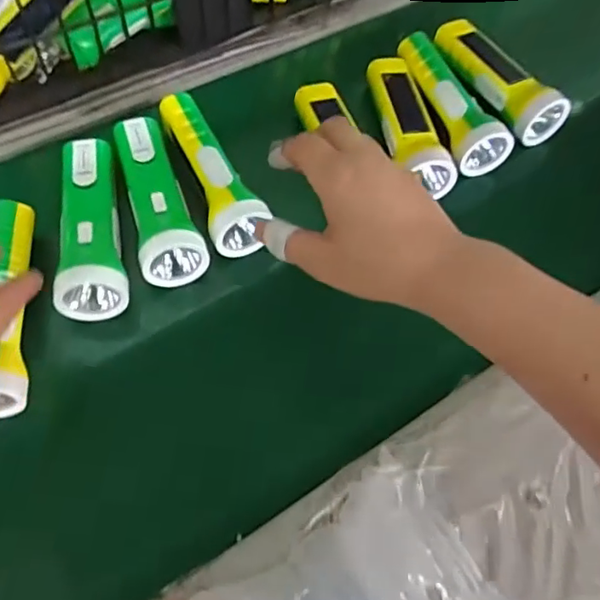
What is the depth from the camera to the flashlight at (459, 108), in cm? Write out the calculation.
Opposite edges: (420, 31), (493, 170)
Physical size parallel to the image plane ≈ 15.5 cm
Apparent size = √((493 − 420)² + (170 − 31)²) = 157 px
Focal length ≈ 550 px
Depth = focal length × physical size / apparent size = 550 × 15.5 / 157 = 54.3 cm
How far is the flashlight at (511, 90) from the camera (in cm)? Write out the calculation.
Opposite edges: (446, 22), (556, 132)
Physical size parallel to the image plane ≈ 16.0 cm
Apparent size = √((556 − 446)² + (132 − 22)²) = 156 px
Depth = focal length × physical size / apparent size = 550 × 16.0 / 156 = 56.4 cm
